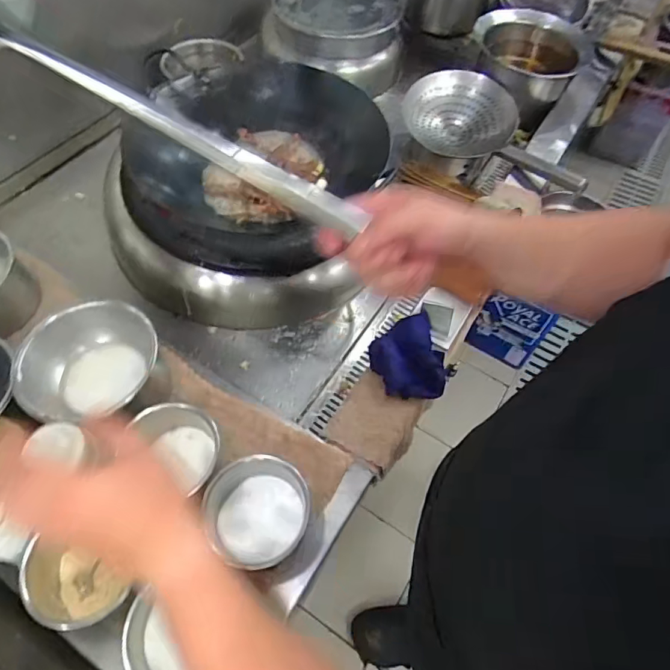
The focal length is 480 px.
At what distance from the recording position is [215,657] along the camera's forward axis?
298mm

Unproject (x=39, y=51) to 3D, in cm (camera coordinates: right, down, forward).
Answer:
(-20.6, -19.8, 33.6)

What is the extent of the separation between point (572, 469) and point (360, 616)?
0.87m

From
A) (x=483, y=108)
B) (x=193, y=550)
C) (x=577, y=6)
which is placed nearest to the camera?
(x=193, y=550)

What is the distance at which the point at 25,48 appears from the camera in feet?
1.09

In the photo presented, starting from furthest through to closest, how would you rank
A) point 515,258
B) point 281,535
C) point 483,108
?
point 483,108 > point 281,535 > point 515,258

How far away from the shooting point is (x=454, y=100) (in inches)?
42.92

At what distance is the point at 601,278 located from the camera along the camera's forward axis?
0.44 m

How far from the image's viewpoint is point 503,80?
41.40 inches

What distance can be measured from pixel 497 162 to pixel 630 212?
2.143 ft

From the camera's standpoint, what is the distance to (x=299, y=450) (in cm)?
66.3

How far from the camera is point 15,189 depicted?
924 millimetres

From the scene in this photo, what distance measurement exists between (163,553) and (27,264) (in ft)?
2.14

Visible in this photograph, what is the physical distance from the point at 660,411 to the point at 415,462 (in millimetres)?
982

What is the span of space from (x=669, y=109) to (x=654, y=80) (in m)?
0.23

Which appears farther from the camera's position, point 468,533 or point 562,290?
point 468,533

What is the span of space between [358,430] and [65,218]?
74.7 centimetres

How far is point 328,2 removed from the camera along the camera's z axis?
1129 millimetres

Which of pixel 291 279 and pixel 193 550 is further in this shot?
pixel 291 279

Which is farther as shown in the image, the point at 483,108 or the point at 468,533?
the point at 483,108

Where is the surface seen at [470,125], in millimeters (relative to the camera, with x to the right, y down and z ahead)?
(308, -475, 1093)

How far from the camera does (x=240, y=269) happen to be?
2.601 ft

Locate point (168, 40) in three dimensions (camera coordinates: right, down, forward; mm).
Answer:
(-372, -658, 1077)
